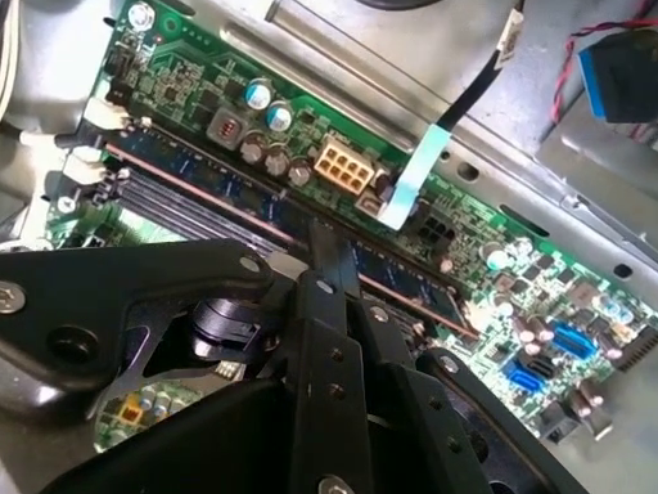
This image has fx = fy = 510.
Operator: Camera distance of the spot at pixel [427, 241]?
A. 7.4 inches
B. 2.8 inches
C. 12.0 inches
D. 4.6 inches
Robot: A
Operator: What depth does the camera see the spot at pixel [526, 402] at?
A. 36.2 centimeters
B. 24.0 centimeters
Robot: B
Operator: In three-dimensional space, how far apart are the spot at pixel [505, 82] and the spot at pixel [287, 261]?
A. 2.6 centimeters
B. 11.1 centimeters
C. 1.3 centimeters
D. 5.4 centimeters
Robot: B
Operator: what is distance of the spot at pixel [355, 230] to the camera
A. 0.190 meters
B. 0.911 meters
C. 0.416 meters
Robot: A
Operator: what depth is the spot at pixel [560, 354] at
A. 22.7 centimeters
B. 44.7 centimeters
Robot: A
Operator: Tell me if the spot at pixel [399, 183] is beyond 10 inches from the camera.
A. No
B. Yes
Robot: A
